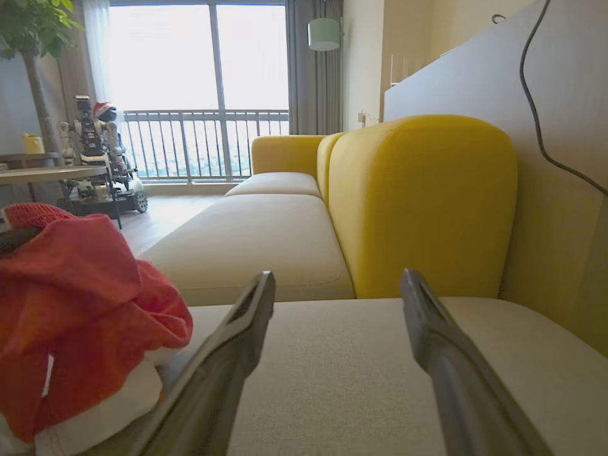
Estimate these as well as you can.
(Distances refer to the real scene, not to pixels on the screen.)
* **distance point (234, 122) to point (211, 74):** 0.58 meters
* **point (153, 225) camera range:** 2.64 meters
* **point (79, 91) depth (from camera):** 3.68 meters
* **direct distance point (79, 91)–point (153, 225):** 2.18 meters
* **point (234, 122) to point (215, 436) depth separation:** 3.95 meters
